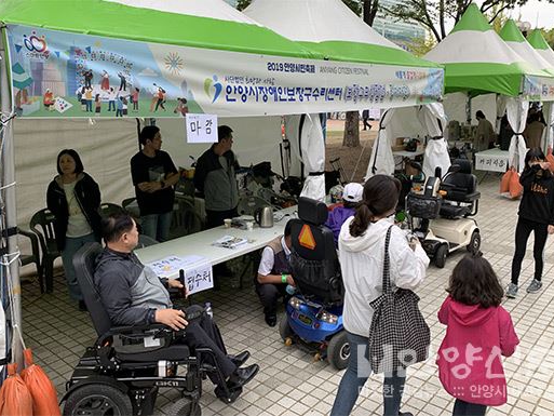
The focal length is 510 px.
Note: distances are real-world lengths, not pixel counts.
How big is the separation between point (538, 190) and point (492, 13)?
59.7 ft

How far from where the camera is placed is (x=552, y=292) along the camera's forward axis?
216 inches

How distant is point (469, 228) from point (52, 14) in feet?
17.7

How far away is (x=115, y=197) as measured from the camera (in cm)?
676

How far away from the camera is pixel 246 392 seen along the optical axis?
139 inches

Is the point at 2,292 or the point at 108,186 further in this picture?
the point at 108,186

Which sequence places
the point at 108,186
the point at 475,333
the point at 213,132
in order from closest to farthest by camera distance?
the point at 475,333, the point at 213,132, the point at 108,186

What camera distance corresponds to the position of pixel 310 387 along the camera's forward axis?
363cm

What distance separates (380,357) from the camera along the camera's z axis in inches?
103

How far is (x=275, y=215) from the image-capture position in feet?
18.7

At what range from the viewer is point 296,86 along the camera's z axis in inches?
181

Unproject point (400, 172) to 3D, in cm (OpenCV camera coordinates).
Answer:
(239, -69, 1005)

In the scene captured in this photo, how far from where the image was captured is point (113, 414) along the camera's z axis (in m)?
2.89

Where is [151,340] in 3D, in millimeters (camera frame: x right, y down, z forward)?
(-710, 753, 2879)

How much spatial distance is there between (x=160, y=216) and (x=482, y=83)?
728cm

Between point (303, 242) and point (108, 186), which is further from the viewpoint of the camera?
point (108, 186)

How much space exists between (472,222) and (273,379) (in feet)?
13.4

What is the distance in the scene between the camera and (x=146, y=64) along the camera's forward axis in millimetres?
3265

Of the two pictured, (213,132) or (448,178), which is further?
(448,178)

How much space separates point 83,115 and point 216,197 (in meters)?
2.71

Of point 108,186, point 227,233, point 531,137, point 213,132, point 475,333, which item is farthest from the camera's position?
point 531,137

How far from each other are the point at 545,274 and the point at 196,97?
15.3 feet

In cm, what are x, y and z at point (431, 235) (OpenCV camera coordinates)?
(190, 33, 638)
